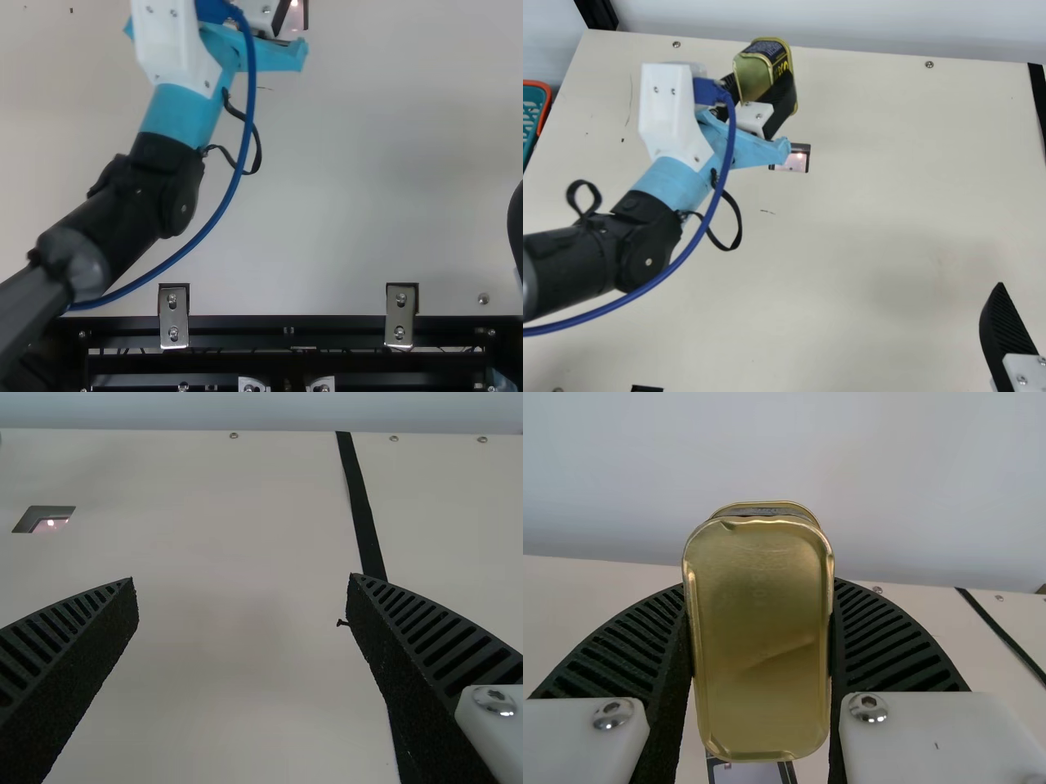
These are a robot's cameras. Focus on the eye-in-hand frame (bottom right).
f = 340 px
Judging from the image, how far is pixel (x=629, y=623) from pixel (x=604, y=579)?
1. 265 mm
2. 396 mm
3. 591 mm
1. 265 mm
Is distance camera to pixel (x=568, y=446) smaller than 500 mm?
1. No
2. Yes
2. Yes
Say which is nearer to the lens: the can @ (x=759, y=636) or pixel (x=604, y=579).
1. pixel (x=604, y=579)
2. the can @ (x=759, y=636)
2. the can @ (x=759, y=636)
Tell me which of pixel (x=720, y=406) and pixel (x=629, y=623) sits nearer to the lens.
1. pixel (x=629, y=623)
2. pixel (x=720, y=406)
1. pixel (x=629, y=623)
